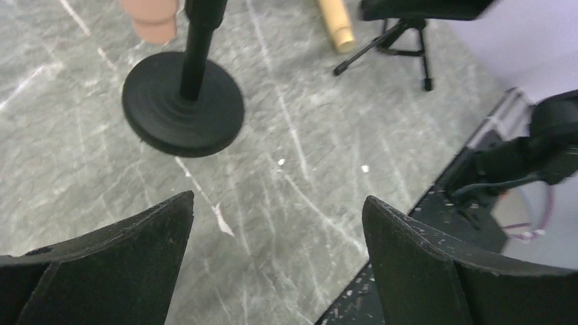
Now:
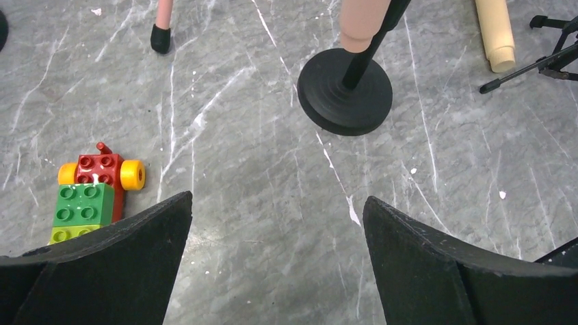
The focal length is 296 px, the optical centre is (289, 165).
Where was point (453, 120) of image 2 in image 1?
[312, 103]
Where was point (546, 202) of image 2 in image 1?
[399, 167]
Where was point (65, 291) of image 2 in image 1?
on the gripper
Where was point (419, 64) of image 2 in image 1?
[270, 49]
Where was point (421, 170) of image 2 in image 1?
[289, 159]
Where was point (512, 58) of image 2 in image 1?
[351, 39]
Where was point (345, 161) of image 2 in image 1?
[203, 165]
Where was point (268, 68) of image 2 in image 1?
[82, 64]
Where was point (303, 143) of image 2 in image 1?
[147, 153]
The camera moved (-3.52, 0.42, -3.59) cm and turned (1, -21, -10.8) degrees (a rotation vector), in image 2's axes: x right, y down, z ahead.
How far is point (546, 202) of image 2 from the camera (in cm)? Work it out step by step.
Match in image 1: (399, 167)
Lens distortion: small
Corrected for the turn = (399, 167) rotated by (-1, 21, 10.8) degrees = (545, 211)
Disparity in y = 211 − 202 = 9 px, too small to triangulate
Estimated depth ≈ 33.3 cm
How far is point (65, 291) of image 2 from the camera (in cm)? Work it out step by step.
Match in image 1: it moves with the camera, so can't triangulate
Estimated depth ≈ 6.5 cm
